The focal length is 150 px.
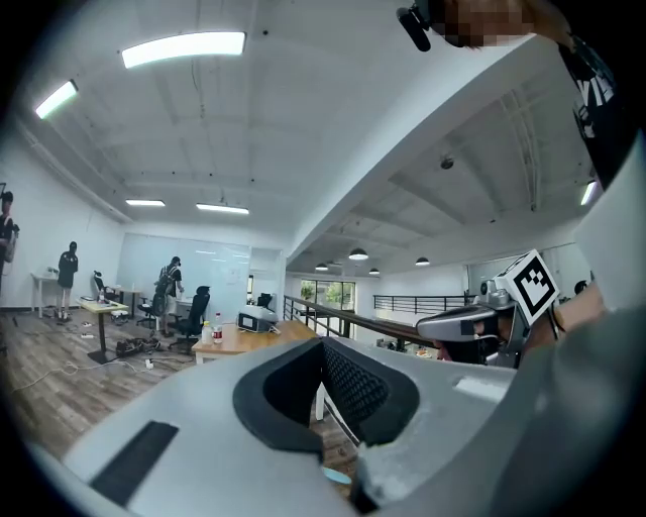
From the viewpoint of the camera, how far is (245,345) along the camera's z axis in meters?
0.997

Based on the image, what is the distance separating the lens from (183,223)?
11.866ft

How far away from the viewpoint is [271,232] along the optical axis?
15.225 ft

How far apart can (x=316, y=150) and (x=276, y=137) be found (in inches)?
32.03

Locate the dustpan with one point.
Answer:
(336,477)

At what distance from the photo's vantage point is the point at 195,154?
235.9cm

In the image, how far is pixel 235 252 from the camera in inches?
164.62

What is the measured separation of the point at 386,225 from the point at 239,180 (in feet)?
15.988

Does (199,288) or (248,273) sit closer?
(199,288)

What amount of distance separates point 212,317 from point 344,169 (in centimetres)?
467.9

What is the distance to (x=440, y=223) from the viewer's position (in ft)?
15.864

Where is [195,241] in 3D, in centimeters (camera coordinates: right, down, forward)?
(-372.4, -53.2, 372.6)

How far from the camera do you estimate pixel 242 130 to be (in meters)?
2.076

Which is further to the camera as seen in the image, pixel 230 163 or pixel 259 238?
pixel 259 238

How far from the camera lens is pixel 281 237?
473.9 cm

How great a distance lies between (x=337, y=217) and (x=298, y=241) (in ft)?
5.462

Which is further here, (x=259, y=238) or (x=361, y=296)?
(x=361, y=296)

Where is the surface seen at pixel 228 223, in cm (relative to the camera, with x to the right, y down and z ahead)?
(-284.5, -110.9, 417.8)
